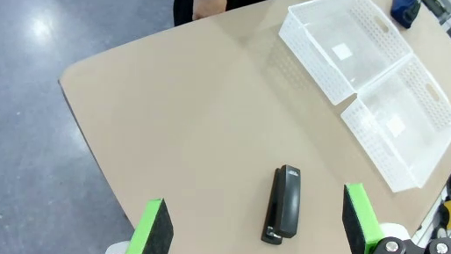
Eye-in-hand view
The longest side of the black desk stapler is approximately 121 millimetres.
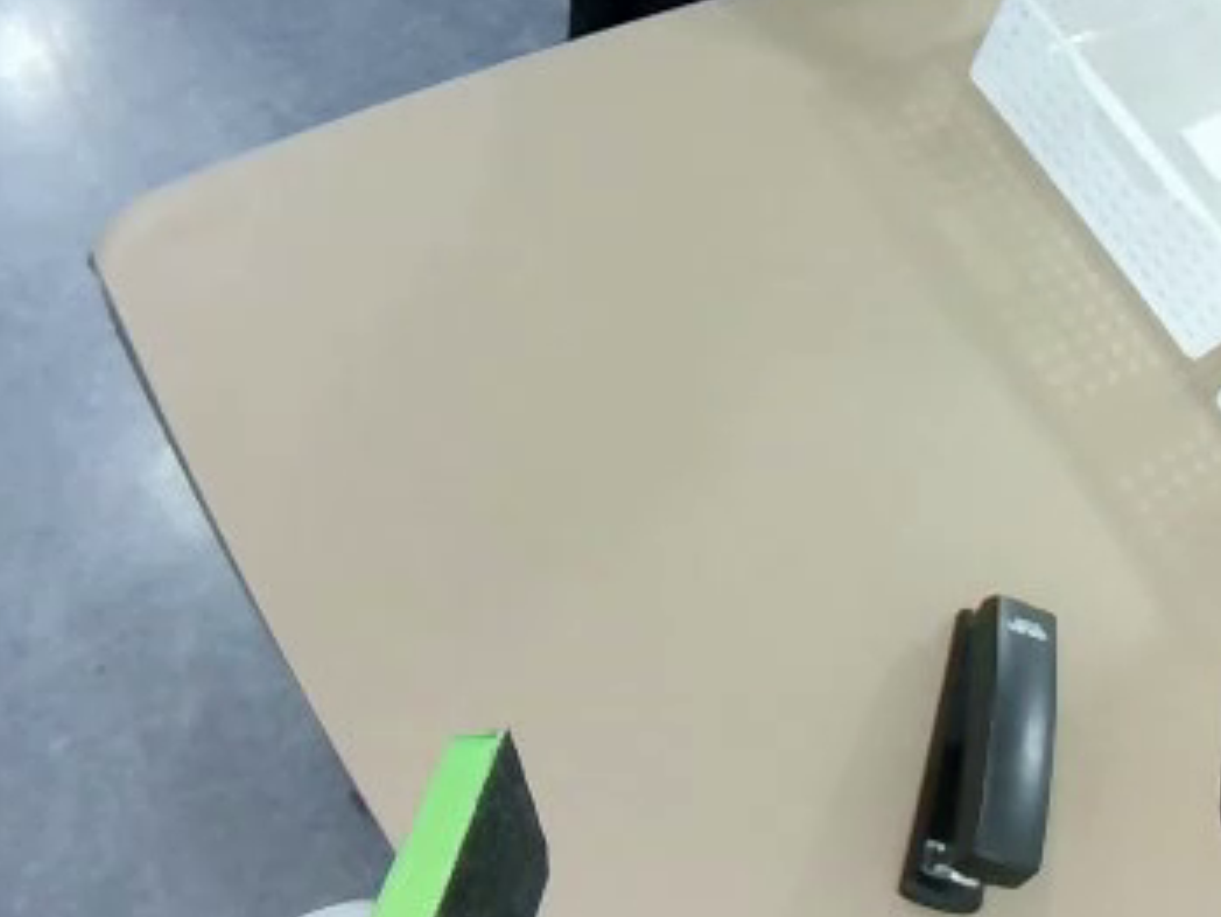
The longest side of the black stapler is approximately 121 millimetres.
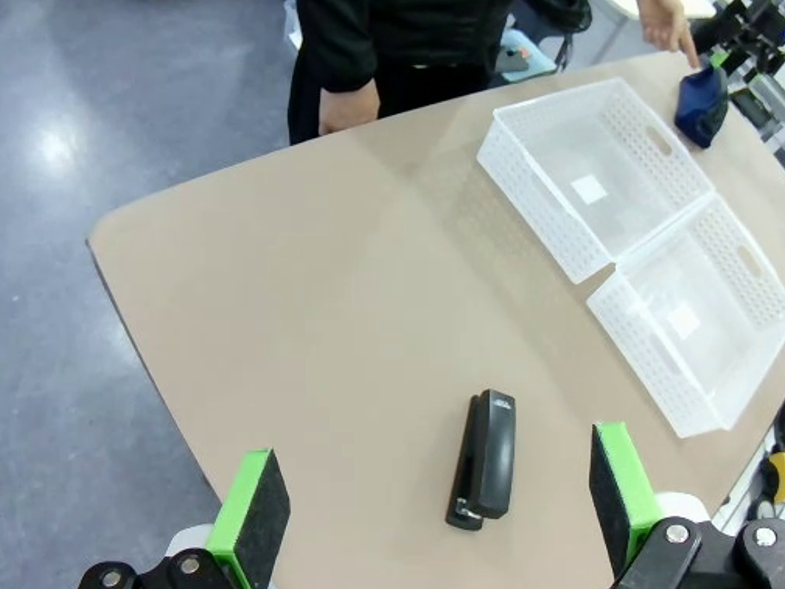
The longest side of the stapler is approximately 120 millimetres.
